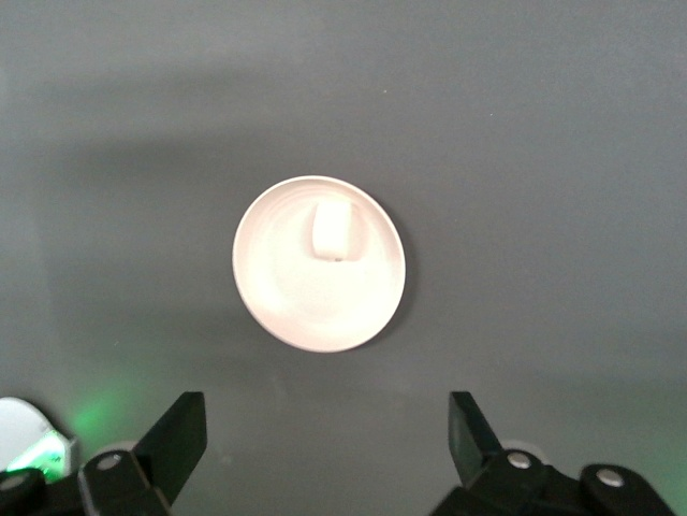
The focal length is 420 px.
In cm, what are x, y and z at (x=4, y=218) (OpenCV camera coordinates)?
(-47.3, -5.7, 57.1)

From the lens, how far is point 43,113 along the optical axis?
1.703ft

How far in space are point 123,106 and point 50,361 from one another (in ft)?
1.297

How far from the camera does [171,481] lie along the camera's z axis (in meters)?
0.125

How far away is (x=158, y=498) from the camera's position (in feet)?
0.293

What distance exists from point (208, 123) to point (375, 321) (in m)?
0.293

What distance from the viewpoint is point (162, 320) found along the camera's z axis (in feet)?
1.800

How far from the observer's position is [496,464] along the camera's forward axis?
0.347ft

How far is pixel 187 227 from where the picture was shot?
0.509 metres

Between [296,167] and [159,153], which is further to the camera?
[159,153]

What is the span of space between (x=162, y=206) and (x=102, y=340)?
22.5 centimetres

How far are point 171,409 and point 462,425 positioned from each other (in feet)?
0.310

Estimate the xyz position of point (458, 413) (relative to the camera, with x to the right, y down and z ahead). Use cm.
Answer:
(3.6, 4.9, 13.3)

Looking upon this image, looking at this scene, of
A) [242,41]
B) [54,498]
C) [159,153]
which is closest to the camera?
[54,498]

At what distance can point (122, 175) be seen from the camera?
514 mm

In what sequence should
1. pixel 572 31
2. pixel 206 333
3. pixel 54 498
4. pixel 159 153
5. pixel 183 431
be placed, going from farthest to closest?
1. pixel 206 333
2. pixel 159 153
3. pixel 572 31
4. pixel 183 431
5. pixel 54 498

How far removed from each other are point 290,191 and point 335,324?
0.159 metres

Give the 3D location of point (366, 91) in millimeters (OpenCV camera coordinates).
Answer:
(21, -173, 427)

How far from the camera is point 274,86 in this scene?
1.465 feet

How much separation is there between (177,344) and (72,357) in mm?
184

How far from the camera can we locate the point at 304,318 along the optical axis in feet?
1.622

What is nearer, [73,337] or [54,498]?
[54,498]

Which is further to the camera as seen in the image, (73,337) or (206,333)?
(73,337)
